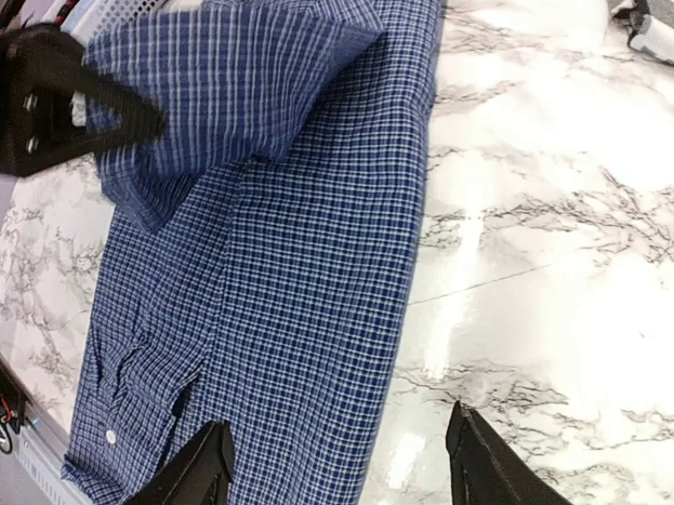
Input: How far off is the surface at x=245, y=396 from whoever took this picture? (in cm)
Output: approx. 24.4 cm
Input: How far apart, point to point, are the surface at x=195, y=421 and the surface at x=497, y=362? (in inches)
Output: approx. 8.6 in
